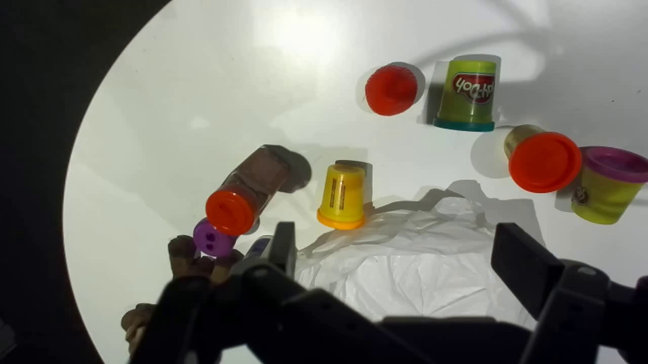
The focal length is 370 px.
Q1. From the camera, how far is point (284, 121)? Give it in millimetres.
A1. The depth is 383 millimetres.

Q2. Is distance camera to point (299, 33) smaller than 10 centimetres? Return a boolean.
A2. False

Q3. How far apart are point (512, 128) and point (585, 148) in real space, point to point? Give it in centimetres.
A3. 6.6 centimetres

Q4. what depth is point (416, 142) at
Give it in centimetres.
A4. Roughly 36.5 centimetres from the viewpoint.

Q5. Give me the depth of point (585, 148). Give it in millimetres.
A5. About 336 millimetres from the camera.

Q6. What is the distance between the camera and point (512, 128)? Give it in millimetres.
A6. Somewhere near 341 millimetres.

